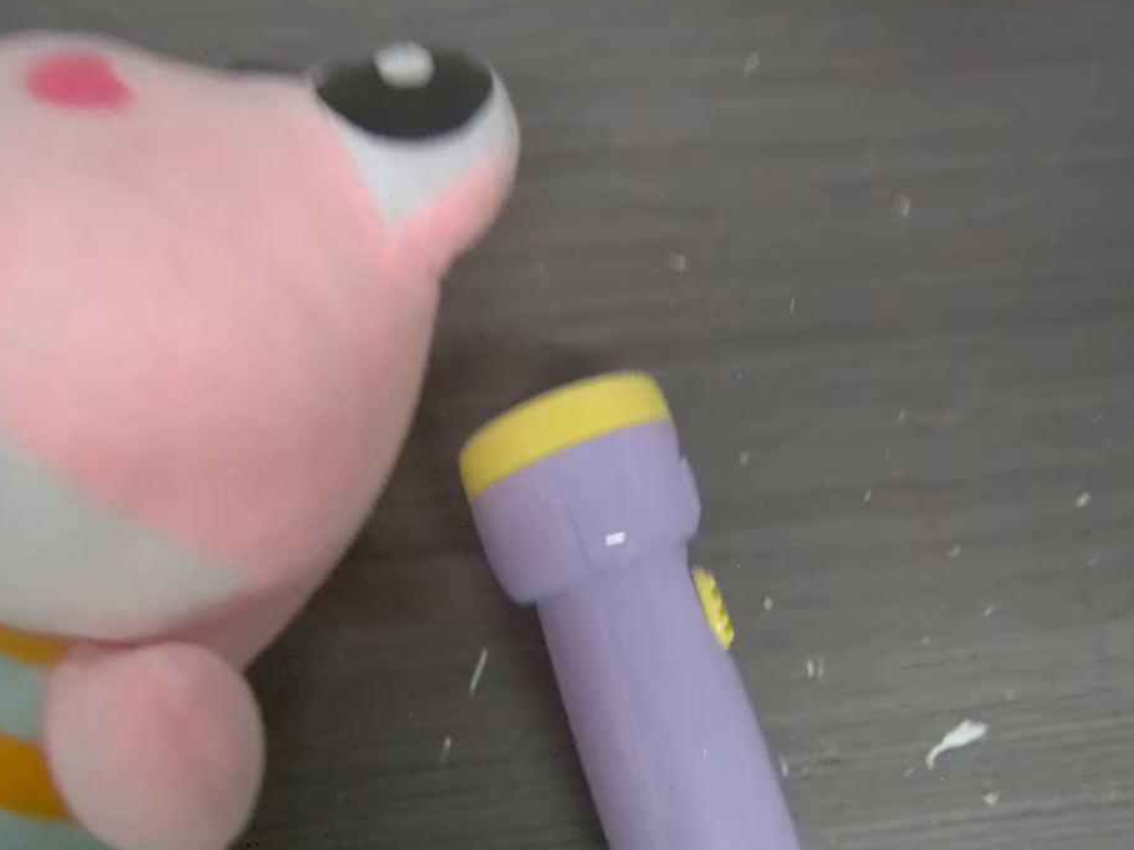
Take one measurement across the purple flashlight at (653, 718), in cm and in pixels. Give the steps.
Actual size ≈ 3.4 cm
Edges: (575, 746), (745, 686)
Size in the image = √((745 - 575)² + (746 - 686)²) = 180 px
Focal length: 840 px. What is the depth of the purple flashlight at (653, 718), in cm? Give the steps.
Depth = focal length × actual size / size in the image = 840 × 3.4 / 180 = 15.9 cm
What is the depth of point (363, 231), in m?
0.136
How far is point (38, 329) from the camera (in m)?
0.108
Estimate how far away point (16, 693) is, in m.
0.120
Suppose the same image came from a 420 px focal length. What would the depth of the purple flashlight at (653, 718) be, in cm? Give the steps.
Depth = focal length × actual size / size in the image = 420 × 3.4 / 180 = 7.9 cm
